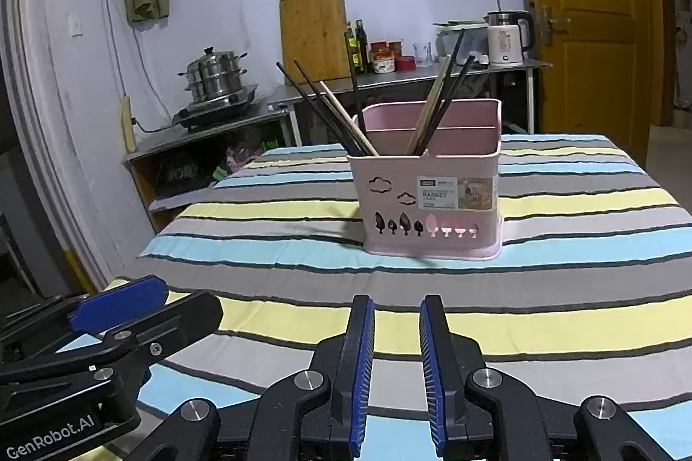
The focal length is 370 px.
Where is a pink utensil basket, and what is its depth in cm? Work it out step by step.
Pixel: (434, 202)
Endpoints: (354, 180), (497, 179)
Apparent span = sqrt((497 - 354)**2 + (180 - 179)**2) = 143 px
True span ~ 13.8 cm
Distance = focal length * true span / apparent span = 370 * 13.8 / 143 = 35.7 cm
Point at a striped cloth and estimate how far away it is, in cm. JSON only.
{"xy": [606, 293], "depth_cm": 28.4}
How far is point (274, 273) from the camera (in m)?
0.384
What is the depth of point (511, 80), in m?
1.714
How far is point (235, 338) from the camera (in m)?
0.302
